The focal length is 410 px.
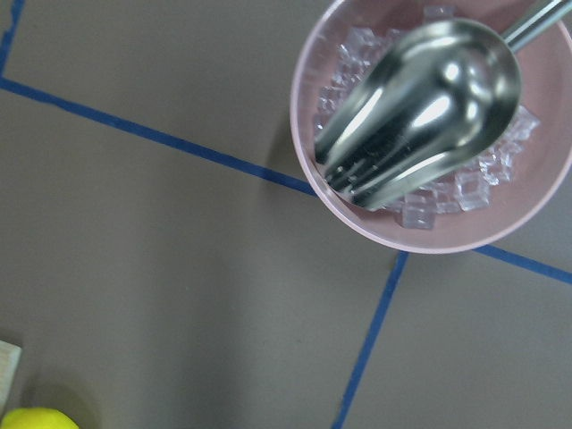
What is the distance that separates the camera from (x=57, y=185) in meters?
0.377

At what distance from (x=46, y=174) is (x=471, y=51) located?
0.363 meters

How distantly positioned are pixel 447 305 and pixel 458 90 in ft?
0.678

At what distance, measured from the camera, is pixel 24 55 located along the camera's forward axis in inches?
14.45

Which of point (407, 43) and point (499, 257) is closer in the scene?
point (407, 43)

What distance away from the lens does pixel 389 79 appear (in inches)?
11.34

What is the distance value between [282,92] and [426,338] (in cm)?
26.7

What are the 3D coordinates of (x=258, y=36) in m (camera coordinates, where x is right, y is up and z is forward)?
(-0.025, 0.157, 0.367)

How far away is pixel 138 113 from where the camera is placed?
14.66 inches

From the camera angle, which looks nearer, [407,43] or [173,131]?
[407,43]

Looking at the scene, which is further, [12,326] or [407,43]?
[12,326]

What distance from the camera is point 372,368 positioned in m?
0.396

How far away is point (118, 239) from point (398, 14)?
0.313m

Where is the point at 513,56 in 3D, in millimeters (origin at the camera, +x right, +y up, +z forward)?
(148, 103, 270)

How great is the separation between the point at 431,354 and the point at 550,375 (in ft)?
0.393

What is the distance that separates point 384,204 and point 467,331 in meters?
0.173

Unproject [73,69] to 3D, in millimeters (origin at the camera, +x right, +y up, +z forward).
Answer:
(-191, 129, 368)

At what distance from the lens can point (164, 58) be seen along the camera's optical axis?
0.368 meters

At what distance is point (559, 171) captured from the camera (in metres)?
0.289

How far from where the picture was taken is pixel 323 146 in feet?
1.013

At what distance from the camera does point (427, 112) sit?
289 mm
